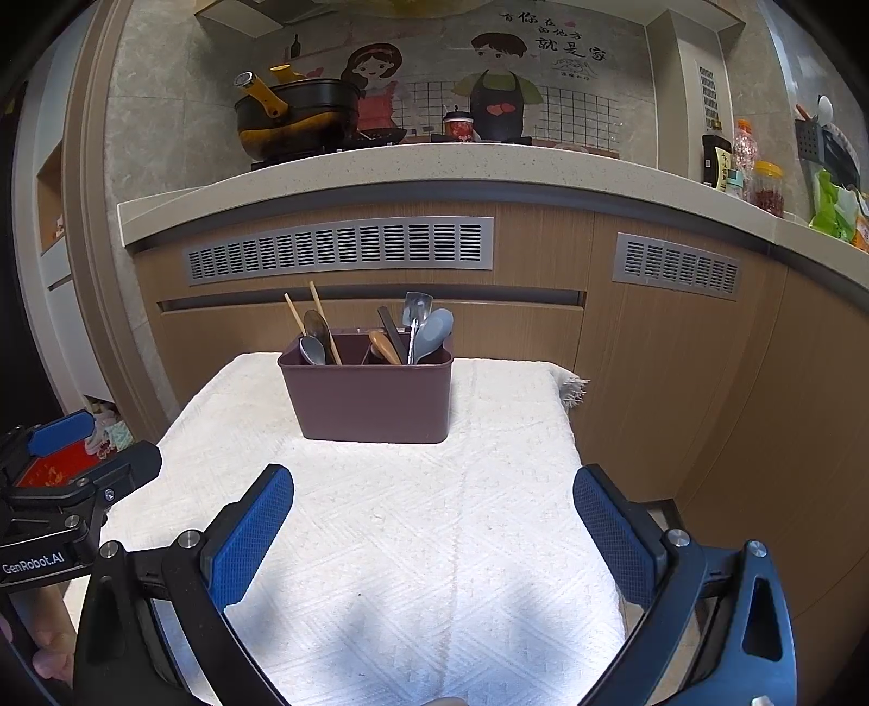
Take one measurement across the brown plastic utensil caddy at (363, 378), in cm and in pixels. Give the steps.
Actual span: about 13.0 cm
Edges: (361, 441), (366, 329)
Apparent span = sqrt((366 - 361)^2 + (441 - 329)^2) = 112 px
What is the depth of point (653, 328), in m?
0.475
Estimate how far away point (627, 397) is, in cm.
54.5
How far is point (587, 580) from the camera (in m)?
0.215
